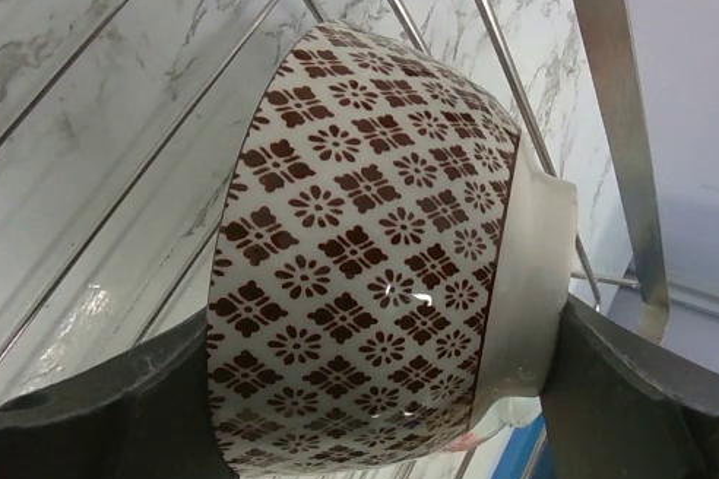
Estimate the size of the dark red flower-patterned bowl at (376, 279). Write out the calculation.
True size ≈ 8.7 cm
Edges: (361, 467), (423, 54)
Apparent size = √((423 − 361)² + (467 − 54)²) = 418 px
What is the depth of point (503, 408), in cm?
22.3
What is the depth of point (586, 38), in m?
0.154
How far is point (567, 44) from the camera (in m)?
0.381
